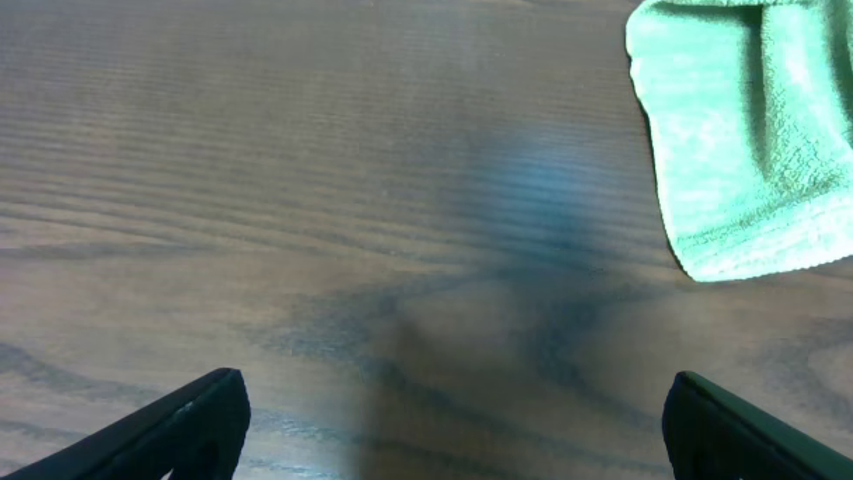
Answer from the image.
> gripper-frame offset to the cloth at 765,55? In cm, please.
Right: 18.2 centimeters; up: 4.9 centimeters; forward: 21.1 centimeters
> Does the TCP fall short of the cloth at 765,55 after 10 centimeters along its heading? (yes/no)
Yes
